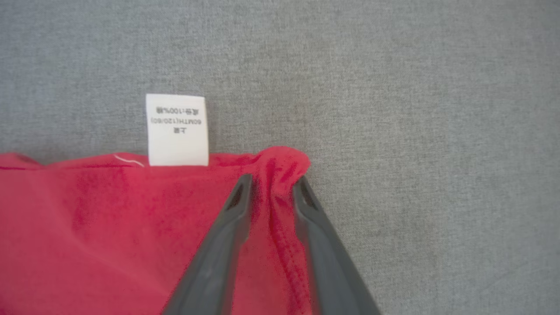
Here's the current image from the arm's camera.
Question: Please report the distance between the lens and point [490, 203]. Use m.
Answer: 0.118 m.

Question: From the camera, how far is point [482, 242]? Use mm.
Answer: 119 mm.

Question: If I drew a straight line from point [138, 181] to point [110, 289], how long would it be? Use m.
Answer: 0.065 m.

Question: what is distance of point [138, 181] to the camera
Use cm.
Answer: 12.0 cm.

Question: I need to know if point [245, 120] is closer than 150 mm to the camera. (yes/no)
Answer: Yes.

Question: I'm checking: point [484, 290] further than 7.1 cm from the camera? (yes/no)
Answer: Yes.

